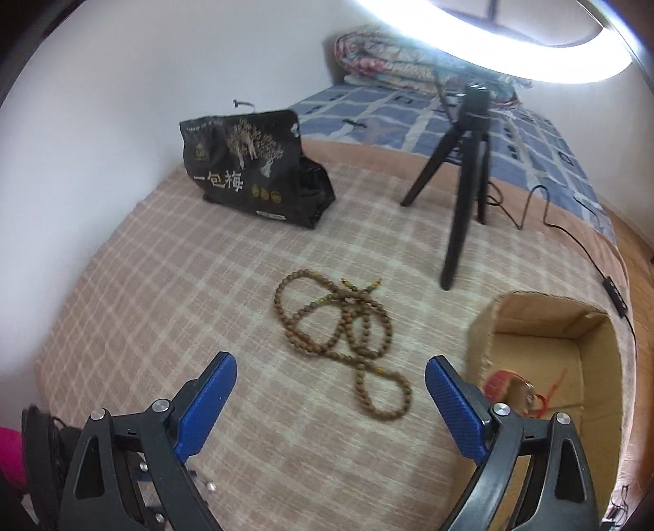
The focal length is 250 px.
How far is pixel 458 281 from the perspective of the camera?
0.804 ft

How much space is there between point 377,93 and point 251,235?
0.77 m

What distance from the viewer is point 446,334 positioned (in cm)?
21.4

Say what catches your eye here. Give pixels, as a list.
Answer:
- long brown bead necklace [343, 327]
- box [544, 327]
- red bracelet [503, 382]

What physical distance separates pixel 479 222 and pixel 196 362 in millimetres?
383

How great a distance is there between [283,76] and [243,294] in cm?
77.2

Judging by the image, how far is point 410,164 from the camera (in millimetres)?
370

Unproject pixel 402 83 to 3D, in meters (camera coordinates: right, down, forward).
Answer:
(0.280, -0.761, 0.700)

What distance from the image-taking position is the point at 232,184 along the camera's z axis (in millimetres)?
315

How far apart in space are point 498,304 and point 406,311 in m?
0.09

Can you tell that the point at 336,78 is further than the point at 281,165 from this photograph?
Yes

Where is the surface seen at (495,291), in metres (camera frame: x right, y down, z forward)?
(0.182, 0.009, 0.231)

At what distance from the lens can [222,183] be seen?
325 millimetres

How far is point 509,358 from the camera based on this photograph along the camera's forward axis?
183 mm

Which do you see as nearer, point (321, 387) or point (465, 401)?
point (465, 401)

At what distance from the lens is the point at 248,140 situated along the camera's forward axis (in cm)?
24.4

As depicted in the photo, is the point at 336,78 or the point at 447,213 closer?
the point at 447,213

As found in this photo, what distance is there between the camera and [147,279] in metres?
0.29
